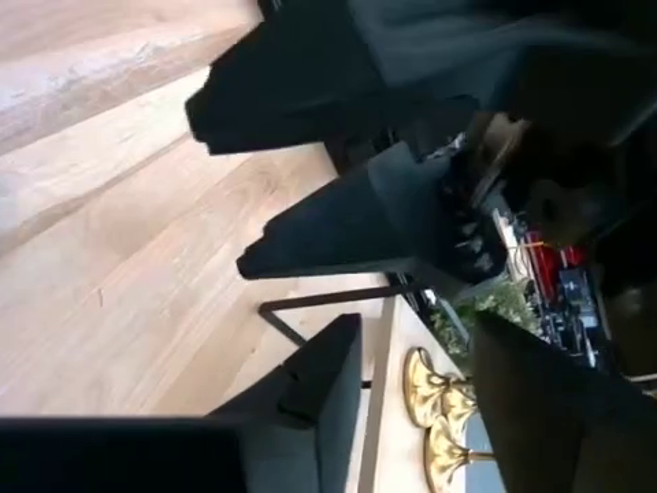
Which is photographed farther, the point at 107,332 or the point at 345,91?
the point at 107,332

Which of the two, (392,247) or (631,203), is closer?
(631,203)

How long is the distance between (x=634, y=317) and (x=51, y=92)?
13.93 inches

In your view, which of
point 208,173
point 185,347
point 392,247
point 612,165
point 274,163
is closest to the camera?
point 612,165

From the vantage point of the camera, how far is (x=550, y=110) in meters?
0.078

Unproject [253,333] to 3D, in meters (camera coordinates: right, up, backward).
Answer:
(-0.070, -0.083, -0.433)

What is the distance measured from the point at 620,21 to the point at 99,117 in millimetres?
349

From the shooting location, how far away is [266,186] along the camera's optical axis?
1.619 ft

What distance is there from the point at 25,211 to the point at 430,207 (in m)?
0.251

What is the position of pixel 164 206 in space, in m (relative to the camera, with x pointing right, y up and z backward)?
(-0.131, 0.032, -0.373)

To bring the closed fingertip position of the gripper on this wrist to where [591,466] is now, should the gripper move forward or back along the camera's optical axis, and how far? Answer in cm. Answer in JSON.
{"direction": "back", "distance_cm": 5.4}

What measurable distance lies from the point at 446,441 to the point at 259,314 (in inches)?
8.26

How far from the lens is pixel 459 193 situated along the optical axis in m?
0.158

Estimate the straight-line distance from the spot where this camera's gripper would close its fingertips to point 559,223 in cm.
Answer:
5.3

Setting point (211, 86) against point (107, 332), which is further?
point (107, 332)

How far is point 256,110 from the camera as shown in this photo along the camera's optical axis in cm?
7.7

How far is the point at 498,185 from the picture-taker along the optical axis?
0.476ft

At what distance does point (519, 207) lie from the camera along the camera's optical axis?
137mm

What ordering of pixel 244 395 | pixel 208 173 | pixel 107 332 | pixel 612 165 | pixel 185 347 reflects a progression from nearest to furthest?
pixel 244 395 < pixel 612 165 < pixel 107 332 < pixel 185 347 < pixel 208 173

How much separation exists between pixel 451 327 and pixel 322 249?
0.461 metres

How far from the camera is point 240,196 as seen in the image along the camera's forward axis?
45.5 cm

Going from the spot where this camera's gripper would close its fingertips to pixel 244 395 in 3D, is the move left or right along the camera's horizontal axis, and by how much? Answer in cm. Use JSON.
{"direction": "left", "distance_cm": 3.3}

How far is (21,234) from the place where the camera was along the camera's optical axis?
27.9cm

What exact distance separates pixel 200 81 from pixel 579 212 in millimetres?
401

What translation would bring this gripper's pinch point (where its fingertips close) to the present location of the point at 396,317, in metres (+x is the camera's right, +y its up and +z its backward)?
(0.036, -0.039, -0.258)

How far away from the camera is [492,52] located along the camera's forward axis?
7.0 cm

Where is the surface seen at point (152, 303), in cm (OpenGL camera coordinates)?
(-13.0, -4.3, -34.6)
